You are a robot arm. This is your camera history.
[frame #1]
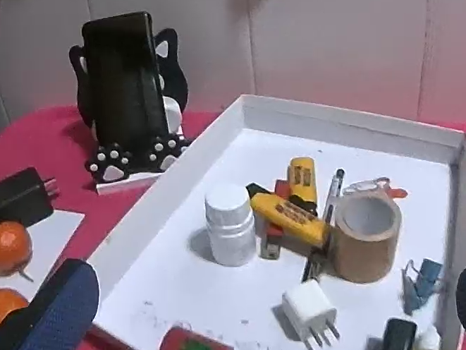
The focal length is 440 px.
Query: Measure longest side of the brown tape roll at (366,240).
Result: ~69mm
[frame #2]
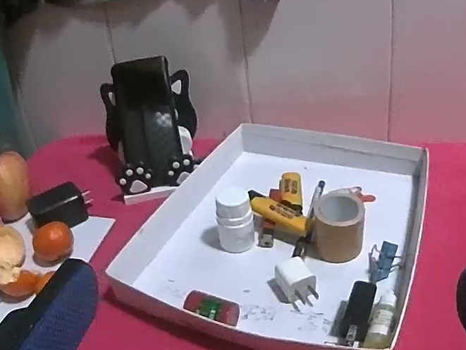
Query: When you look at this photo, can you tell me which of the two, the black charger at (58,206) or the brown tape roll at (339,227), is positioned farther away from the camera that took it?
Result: the black charger
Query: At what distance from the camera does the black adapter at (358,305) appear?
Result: ~322mm
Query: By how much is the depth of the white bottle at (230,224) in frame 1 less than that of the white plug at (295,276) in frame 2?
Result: 53mm
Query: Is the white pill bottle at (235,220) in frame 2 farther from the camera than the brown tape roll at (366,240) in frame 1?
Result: yep
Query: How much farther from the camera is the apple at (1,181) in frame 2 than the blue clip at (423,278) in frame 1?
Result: 162mm
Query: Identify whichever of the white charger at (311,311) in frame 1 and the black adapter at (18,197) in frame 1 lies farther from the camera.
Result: the black adapter
